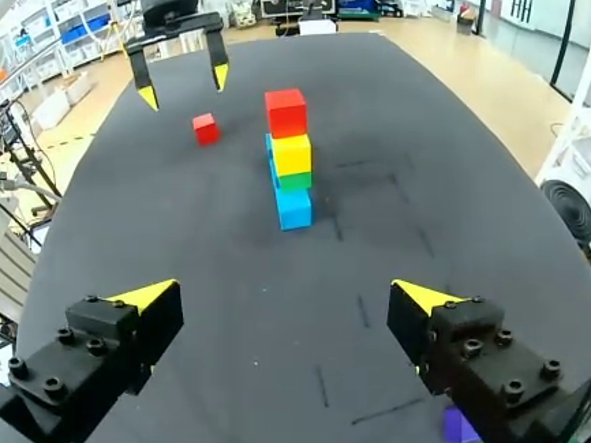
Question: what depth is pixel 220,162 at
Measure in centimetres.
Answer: 35.5 centimetres.

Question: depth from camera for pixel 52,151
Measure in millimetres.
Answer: 1735 millimetres.

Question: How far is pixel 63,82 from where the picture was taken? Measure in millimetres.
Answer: 2198 millimetres.

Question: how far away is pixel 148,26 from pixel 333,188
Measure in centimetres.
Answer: 30.6 centimetres.

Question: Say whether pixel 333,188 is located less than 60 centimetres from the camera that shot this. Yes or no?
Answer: Yes.

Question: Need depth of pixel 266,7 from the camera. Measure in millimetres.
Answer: 2808 millimetres.

